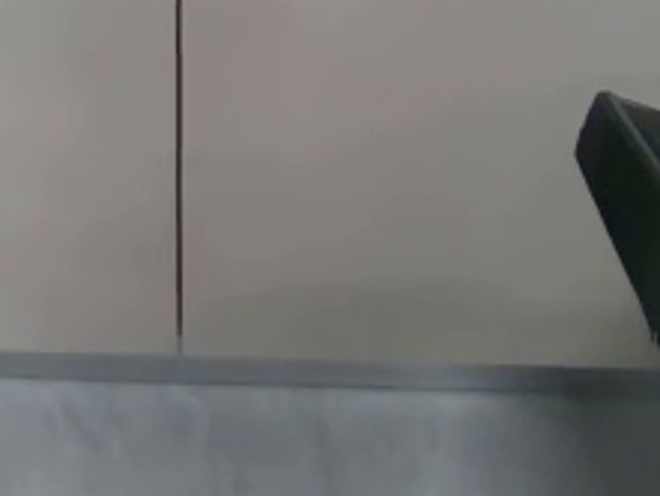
(1) Where along the depth axis is the spot at (219, 103), counting from the camera? (Unit: centimetres)
Solution: Its depth is about 60 centimetres.
(2) Is the spot at (338, 470) nearer the camera than the spot at (34, 177) is? (Y/N)
Solution: N
(3) How far into the scene is the spot at (479, 168), counting from the camera? (Unit: centimetres)
Solution: Somewhere near 67 centimetres.
(4) Less than 150 centimetres between the lens and the spot at (356, 174)? (Y/N)
Solution: Y
(5) What is the distance between the camera and the spot at (416, 192)? (Unit: centimetres)
Solution: The camera is 68 centimetres from the spot at (416, 192).
(6) Compute the depth of the spot at (141, 446) in camera coordinates. (Unit: centimetres)
Solution: The spot at (141, 446) sits about 87 centimetres away.
(7) Determine the distance from the spot at (141, 446) to the spot at (219, 103). (Unit: centimetres)
Solution: Approximately 39 centimetres.
